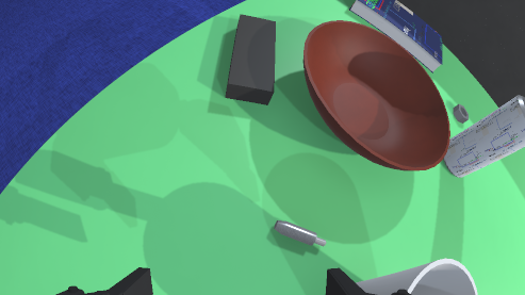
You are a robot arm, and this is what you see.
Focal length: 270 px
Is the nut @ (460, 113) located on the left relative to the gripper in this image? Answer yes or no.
No

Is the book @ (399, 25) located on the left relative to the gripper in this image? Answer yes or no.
No

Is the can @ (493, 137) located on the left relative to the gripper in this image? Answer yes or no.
No

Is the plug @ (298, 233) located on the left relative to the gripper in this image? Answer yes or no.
No

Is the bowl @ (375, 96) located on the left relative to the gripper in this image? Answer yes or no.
No

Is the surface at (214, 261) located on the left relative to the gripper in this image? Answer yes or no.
Yes

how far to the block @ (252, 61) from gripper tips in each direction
0.8 centimeters right, then 16.4 centimeters up, then 10.3 centimeters forward

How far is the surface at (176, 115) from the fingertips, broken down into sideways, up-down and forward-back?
5.9 centimeters left, then 10.9 centimeters up, then 8.9 centimeters forward

